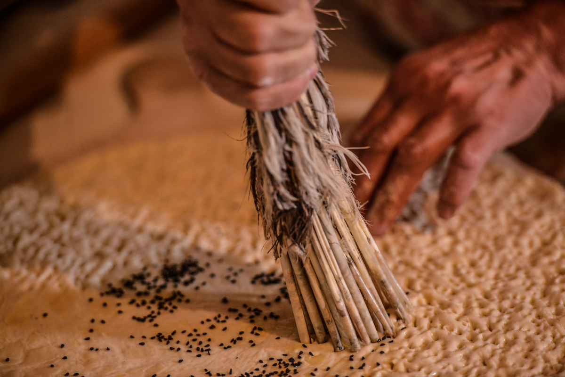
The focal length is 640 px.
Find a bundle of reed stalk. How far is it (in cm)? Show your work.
Pixel: (318, 222)
Opposite edges: (316, 32), (357, 348)
Apparent span = sqrt((357 - 316)^2 + (348 - 32)^2) = 319 px
Real span: about 16.5 cm
Depth = focal length * real span / apparent span = 640 * 16.5 / 319 = 33.1 cm
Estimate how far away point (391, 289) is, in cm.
35.0
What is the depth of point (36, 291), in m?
0.419
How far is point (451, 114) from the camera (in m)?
0.444
